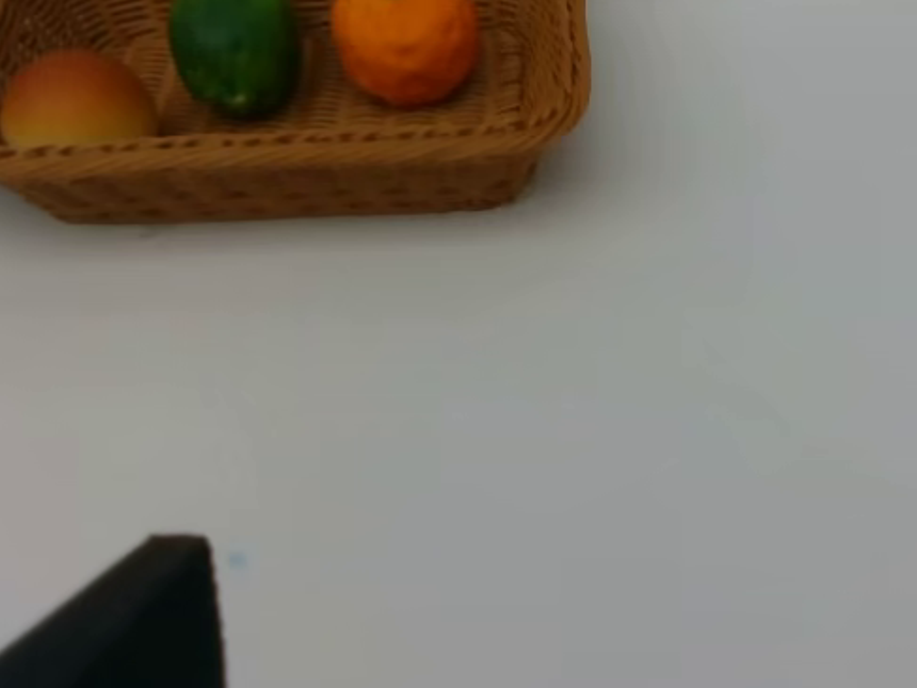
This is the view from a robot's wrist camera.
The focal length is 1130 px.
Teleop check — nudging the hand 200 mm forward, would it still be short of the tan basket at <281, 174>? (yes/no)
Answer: Yes.
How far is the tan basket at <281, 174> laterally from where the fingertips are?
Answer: 127 mm to the left.
